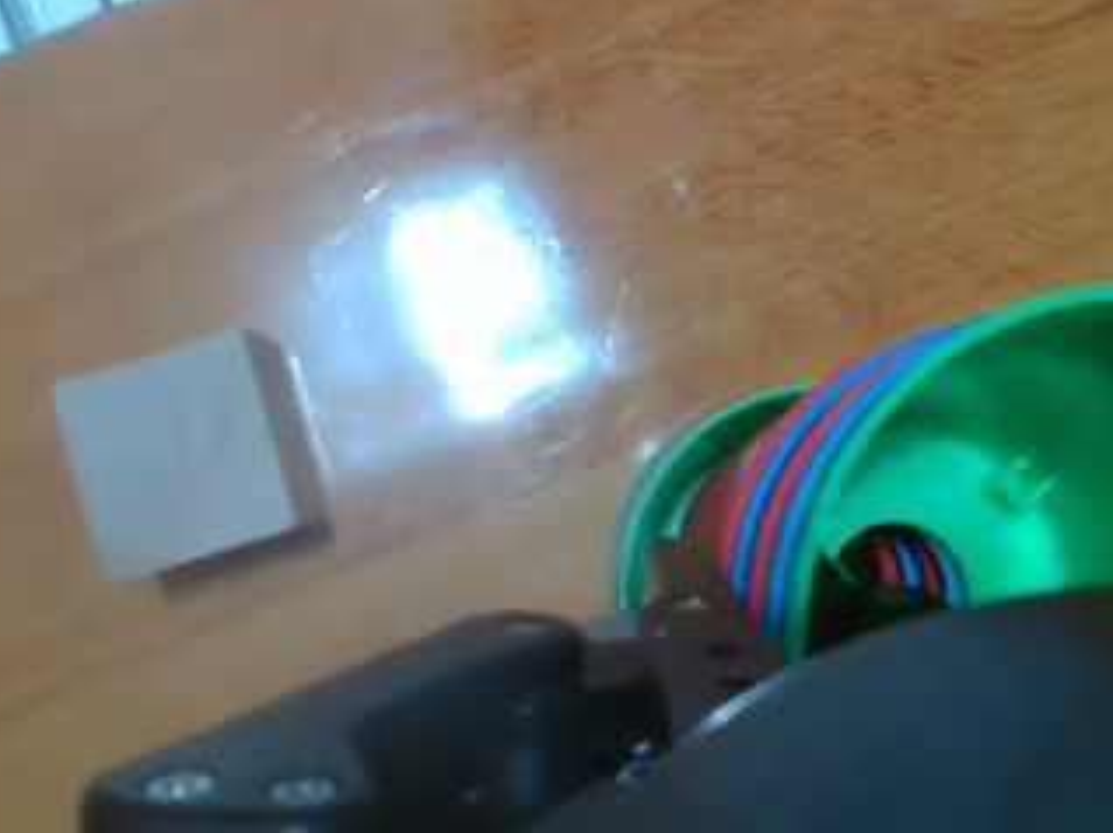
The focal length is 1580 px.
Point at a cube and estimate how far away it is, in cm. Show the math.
Location: (190, 453)
Edge pixels: (162, 350), (223, 555)
Size in pixels = √((223 - 162)² + (555 - 350)²) = 214 px
Physical size ≈ 4.9 cm
Depth = focal length × physical size / size in pixels = 1580 × 4.9 / 214 = 36.2 cm
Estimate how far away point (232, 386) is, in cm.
36.9
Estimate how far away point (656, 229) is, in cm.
42.2
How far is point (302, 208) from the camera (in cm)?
42.8
